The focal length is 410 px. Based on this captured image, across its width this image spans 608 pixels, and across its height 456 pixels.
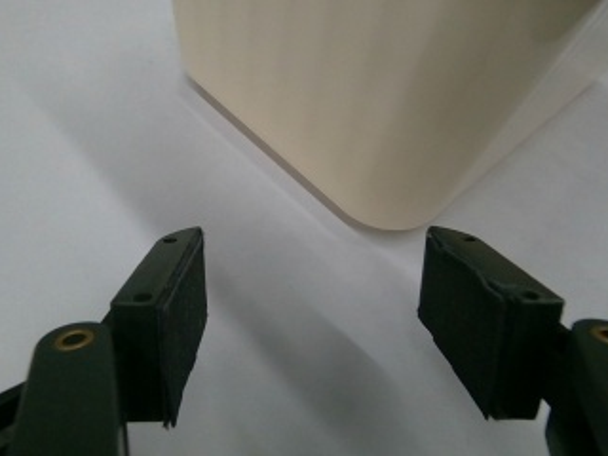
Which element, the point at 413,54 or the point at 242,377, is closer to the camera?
the point at 413,54

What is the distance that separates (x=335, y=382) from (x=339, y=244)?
0.163 feet

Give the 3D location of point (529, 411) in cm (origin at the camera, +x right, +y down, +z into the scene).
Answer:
(4.1, 3.3, 7.7)

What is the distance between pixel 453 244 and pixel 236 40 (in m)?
0.098

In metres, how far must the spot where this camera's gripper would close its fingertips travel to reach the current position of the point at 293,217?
0.043

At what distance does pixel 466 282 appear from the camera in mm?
83

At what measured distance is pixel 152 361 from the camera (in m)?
0.064

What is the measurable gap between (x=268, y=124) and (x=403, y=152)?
57mm

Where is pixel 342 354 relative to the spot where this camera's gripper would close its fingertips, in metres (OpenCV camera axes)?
(0.010, 0.032, 0.015)

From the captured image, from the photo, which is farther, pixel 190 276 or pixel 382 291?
pixel 382 291

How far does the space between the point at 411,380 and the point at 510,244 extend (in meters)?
0.078

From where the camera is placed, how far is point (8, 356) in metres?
0.105

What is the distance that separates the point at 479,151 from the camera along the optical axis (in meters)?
0.118

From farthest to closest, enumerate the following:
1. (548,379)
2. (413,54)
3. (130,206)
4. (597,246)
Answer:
(597,246)
(130,206)
(413,54)
(548,379)

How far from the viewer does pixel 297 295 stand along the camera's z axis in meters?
0.136

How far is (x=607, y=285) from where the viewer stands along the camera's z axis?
17.0 cm

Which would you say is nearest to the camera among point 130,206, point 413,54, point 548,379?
point 548,379

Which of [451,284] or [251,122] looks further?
[251,122]

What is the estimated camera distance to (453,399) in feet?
0.417

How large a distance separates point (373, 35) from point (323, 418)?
101 mm

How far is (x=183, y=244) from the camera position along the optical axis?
0.086 metres

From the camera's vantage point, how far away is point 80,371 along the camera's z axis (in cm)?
5.4

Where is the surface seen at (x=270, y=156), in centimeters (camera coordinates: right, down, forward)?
(-1.4, -2.9, 17.0)

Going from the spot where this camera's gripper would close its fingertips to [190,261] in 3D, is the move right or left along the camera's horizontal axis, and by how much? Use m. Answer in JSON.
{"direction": "left", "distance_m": 0.025}

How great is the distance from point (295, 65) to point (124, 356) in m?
0.095

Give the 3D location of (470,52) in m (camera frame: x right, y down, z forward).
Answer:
(0.035, -0.037, 0.089)

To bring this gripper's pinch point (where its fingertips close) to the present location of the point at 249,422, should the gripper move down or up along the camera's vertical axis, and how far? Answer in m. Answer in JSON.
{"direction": "down", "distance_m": 0.046}
